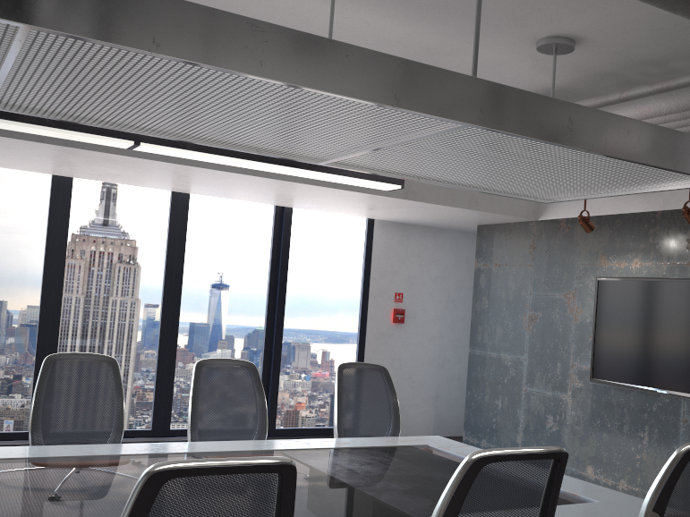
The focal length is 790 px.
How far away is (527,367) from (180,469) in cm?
653

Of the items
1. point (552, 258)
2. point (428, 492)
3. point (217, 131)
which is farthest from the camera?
point (552, 258)

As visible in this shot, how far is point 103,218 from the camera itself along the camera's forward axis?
7924 mm

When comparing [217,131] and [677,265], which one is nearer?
[217,131]

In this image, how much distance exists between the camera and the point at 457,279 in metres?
9.83

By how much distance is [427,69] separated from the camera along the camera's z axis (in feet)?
9.95

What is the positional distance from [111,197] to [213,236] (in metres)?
1.11

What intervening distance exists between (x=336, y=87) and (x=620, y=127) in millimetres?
1438

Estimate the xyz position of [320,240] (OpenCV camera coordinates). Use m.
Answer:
(-0.27, -0.21, 8.98)

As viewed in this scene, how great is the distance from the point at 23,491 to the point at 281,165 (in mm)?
3009

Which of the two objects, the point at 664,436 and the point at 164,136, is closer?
the point at 164,136

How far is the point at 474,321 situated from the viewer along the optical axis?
879 cm

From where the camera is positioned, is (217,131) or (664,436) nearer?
(217,131)

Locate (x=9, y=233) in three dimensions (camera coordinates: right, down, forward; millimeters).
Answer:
(-3114, -227, 7526)

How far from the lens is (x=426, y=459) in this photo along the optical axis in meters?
4.24

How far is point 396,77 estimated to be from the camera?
9.73 feet

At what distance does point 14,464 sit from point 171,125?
166 cm

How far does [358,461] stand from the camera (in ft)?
13.4

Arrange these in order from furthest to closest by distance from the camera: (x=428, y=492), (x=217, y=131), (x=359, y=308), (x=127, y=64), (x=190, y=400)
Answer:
(x=359, y=308) → (x=190, y=400) → (x=217, y=131) → (x=428, y=492) → (x=127, y=64)

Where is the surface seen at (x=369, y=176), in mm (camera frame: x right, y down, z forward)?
(180, -605, 5872)

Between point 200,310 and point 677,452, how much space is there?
621cm

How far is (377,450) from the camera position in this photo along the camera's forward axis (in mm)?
4415

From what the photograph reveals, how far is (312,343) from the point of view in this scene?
351 inches
